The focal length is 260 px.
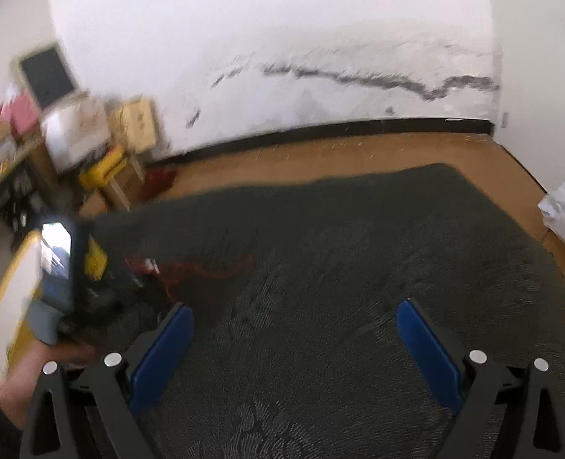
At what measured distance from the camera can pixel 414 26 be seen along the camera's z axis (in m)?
0.943

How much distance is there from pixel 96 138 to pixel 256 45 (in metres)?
1.109

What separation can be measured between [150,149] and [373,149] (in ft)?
4.950

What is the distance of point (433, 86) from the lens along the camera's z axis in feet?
3.835

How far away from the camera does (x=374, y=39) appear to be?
1.056 metres

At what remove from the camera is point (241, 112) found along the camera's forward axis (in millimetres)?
1445

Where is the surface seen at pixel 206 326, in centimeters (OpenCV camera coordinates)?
(-8.8, 11.0, 27.3)

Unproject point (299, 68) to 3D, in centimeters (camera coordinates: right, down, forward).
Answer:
(8.3, -89.5, 123.6)

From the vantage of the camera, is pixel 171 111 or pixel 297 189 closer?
pixel 297 189

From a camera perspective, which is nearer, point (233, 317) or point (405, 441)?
point (405, 441)

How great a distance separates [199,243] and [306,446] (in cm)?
30.9

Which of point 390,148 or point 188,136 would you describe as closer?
point 390,148

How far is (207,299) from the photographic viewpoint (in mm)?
300

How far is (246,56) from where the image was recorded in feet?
3.934

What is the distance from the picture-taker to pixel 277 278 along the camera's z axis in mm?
303

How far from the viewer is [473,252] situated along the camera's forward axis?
258 mm

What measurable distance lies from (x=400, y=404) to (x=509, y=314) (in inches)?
6.22

